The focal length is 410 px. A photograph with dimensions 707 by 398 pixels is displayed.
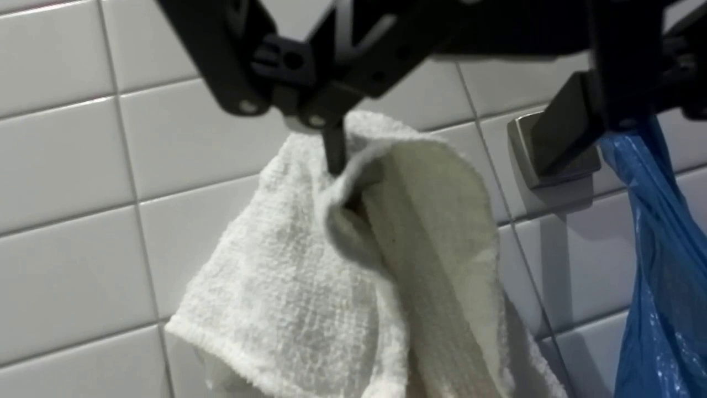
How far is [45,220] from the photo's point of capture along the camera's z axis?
0.164m

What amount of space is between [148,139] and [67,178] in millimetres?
36

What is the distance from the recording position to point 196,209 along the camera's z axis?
0.167m

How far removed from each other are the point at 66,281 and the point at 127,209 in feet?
0.117

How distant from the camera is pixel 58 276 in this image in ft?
0.525

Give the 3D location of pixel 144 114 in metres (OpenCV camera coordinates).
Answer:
(-0.090, -0.037, 0.172)

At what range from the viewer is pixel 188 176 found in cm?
16.9

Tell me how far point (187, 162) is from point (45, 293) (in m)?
0.074

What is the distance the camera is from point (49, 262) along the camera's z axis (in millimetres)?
161

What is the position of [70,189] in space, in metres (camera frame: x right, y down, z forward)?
(-0.117, -0.005, 0.166)

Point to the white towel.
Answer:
[299, 266]

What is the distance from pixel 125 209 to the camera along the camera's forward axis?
166mm

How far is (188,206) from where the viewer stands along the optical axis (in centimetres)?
16.7

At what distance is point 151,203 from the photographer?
167 mm
